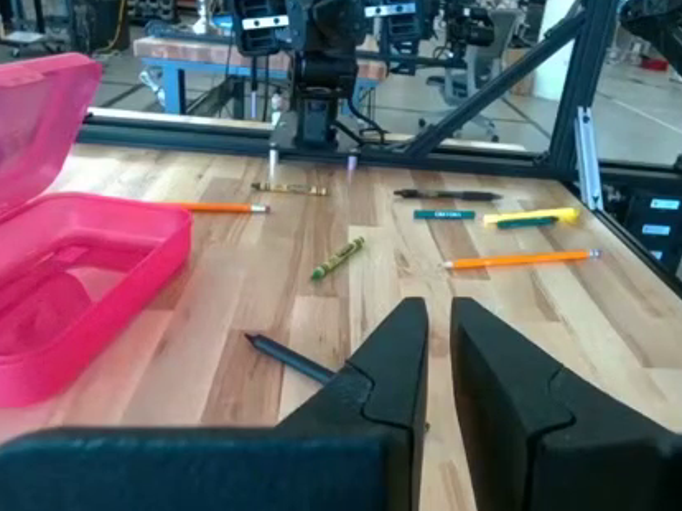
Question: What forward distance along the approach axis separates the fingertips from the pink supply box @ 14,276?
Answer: 27.5 centimeters

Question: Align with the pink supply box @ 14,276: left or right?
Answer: Left

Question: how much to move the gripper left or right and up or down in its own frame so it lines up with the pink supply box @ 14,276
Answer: Left: 30.6 centimeters and down: 11.5 centimeters

